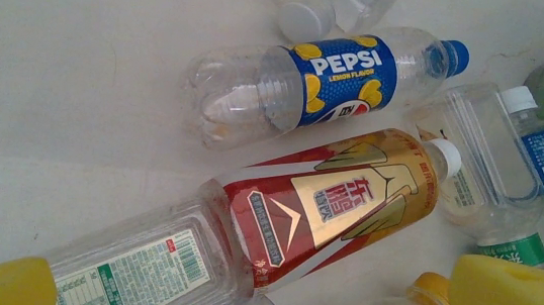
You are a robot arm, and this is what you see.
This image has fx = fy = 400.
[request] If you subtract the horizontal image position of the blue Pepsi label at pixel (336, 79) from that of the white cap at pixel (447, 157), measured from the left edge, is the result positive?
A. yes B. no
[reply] A
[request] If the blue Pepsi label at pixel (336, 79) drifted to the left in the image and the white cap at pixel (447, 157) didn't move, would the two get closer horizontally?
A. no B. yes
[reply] A
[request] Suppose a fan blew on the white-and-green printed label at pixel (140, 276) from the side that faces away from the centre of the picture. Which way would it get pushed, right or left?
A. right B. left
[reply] A
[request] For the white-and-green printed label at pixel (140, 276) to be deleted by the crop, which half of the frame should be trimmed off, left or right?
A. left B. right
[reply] A
